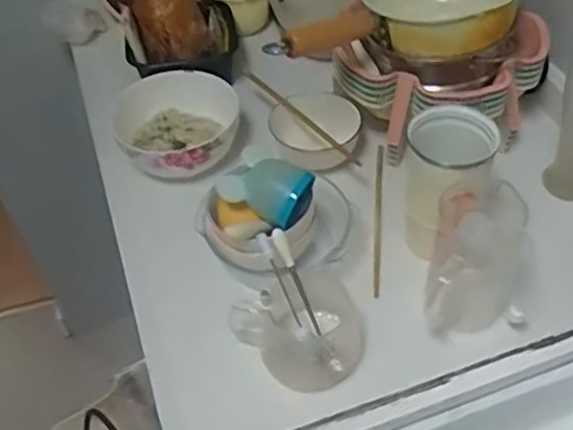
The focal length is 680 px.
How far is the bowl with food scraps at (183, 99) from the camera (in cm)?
83.9
